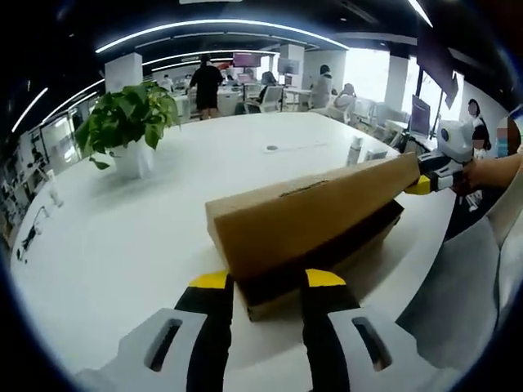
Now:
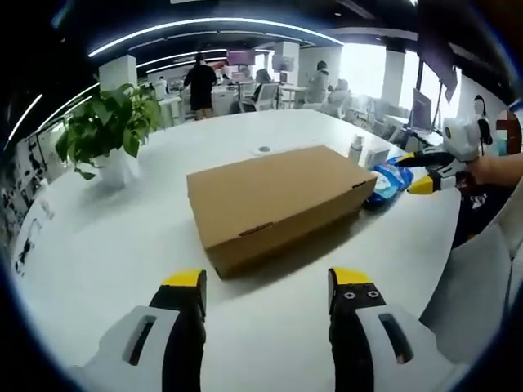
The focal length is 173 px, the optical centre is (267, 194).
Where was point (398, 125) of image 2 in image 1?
[399, 130]
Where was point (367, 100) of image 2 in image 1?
[370, 105]
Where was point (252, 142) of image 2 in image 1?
[261, 141]
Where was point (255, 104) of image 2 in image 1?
[260, 105]
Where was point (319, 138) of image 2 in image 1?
[322, 139]
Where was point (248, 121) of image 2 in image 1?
[255, 122]
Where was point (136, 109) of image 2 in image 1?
[152, 106]
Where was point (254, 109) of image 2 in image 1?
[259, 110]
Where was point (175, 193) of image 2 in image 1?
[191, 183]
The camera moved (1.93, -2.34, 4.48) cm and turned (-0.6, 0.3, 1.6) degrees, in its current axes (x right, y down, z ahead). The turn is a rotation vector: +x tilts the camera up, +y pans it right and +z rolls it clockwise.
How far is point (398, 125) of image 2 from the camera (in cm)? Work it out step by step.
Match in image 1: (399, 130)
Lens distortion: too large to triangulate
Estimated depth ≈ 166.1 cm
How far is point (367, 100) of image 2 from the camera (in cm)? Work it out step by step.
Match in image 1: (370, 105)
Lens distortion: too large to triangulate
Estimated depth ≈ 351.3 cm
